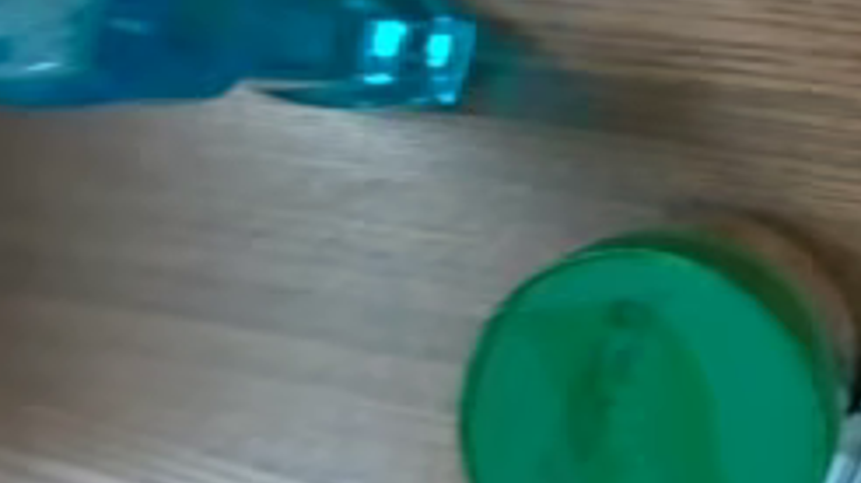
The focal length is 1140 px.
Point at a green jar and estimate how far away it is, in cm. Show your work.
Pixel: (663, 362)
Edges: (463, 420), (838, 420)
Apparent size = 838 - 463 = 375 px
Physical size: about 6.6 cm
Depth = focal length * physical size / apparent size = 1140 * 6.6 / 375 = 20.1 cm
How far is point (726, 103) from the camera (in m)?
0.268
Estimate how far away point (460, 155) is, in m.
0.289
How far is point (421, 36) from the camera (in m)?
0.253
